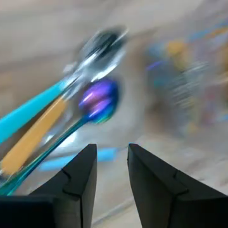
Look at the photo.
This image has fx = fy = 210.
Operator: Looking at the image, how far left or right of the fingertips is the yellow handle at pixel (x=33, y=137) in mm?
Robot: 74 to the left
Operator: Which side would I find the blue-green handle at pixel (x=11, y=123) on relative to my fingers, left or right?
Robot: left
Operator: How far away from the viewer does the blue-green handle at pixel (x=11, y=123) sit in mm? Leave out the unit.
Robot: 205
